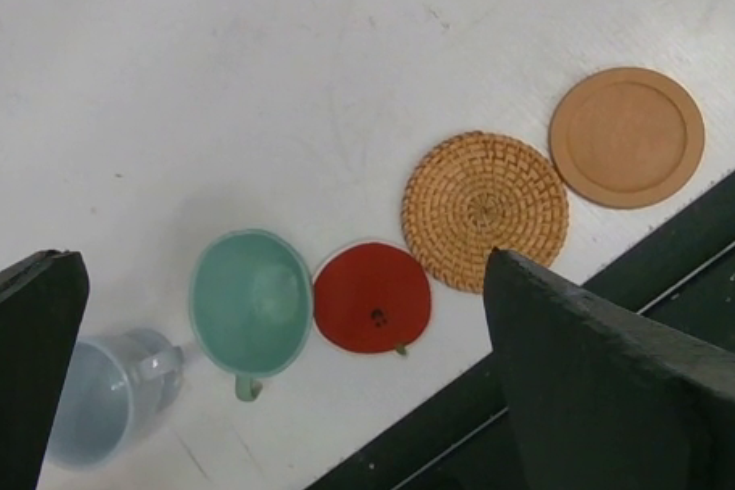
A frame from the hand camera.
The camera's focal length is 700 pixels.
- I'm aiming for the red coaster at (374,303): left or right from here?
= right
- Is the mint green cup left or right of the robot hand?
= left
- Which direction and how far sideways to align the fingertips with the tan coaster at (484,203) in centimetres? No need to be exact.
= 13 right
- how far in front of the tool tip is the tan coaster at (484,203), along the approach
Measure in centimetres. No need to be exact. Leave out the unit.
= 21
